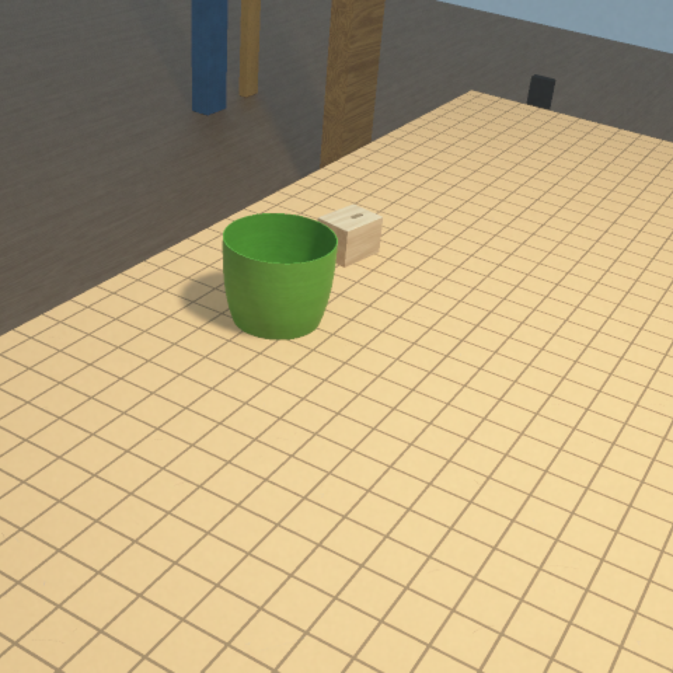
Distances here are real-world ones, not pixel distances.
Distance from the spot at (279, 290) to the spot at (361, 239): 21.8 cm
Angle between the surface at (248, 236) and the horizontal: 88°
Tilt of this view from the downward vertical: 58°
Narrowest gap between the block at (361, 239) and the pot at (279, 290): 8.6 cm
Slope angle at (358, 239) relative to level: 90°
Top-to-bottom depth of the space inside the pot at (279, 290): 8.4 cm
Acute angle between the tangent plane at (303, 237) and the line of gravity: 2°
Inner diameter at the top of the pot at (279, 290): 11.2 cm
